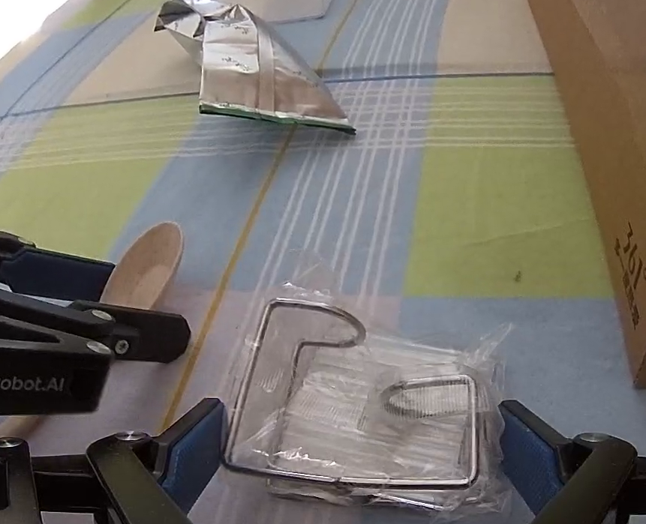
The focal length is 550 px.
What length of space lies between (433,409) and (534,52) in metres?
0.270

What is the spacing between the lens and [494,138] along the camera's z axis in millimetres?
264

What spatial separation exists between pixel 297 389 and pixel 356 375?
0.050ft

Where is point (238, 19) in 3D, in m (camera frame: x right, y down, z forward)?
(-0.049, -0.139, 0.299)

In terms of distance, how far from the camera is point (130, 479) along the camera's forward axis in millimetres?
78

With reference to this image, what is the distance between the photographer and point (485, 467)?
0.124 meters

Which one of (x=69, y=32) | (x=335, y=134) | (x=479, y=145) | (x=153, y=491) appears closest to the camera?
(x=153, y=491)

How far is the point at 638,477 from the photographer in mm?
77

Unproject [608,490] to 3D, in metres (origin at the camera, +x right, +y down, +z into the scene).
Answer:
(0.042, 0.034, 0.071)

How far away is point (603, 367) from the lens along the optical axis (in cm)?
16.8

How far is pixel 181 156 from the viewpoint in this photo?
30.7cm

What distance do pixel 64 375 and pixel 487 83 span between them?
26.8 cm

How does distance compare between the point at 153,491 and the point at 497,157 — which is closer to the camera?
the point at 153,491

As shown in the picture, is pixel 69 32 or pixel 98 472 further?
pixel 69 32

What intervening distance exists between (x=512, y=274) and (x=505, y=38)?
0.206 meters

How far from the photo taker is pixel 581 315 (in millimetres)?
184

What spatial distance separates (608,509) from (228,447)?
8.7 cm

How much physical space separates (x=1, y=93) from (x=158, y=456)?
1.644 ft

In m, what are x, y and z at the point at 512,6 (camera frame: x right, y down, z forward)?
(0.137, -0.191, 0.369)

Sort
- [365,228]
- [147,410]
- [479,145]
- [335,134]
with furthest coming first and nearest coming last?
[335,134], [479,145], [365,228], [147,410]

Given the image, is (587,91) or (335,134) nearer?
(587,91)

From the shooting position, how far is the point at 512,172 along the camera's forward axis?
0.804 feet

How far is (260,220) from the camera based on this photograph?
0.254 meters
